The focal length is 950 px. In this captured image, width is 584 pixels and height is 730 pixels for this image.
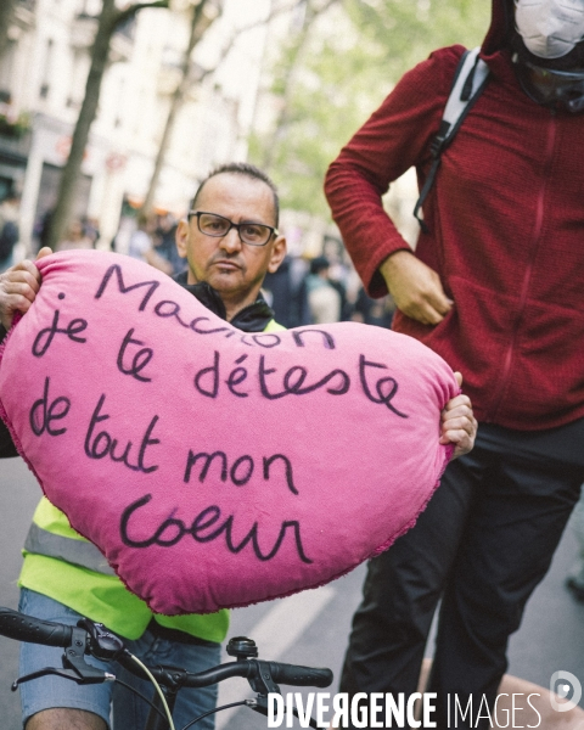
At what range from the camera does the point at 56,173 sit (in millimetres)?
28547

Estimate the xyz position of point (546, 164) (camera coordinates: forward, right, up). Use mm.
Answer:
(2246, 600, 471)

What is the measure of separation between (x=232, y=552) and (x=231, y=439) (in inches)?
7.9

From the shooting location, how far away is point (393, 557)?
2314 millimetres

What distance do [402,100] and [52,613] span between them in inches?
58.2

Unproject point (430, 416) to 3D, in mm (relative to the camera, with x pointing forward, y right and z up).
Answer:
(1791, 259, -97)

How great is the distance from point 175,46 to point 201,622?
119ft

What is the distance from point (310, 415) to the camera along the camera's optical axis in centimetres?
173

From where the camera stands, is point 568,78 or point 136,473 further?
point 568,78

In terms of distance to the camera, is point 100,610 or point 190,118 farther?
point 190,118

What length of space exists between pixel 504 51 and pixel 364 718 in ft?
5.47

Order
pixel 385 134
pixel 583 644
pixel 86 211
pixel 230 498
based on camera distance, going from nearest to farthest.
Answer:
pixel 230 498 → pixel 385 134 → pixel 583 644 → pixel 86 211

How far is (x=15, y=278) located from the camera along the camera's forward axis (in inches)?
72.5

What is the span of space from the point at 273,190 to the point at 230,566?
1176mm

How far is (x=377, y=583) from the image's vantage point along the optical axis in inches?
92.6

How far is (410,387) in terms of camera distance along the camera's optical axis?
177cm

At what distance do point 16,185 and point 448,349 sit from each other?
83.5ft

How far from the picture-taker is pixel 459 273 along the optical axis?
2.29 m

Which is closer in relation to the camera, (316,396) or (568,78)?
(316,396)

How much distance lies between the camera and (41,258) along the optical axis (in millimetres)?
1874

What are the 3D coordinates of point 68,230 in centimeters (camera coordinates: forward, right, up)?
(1343, -314, 189)

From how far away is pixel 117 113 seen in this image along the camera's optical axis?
32.5 meters

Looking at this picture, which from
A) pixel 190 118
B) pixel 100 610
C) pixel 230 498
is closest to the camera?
pixel 230 498
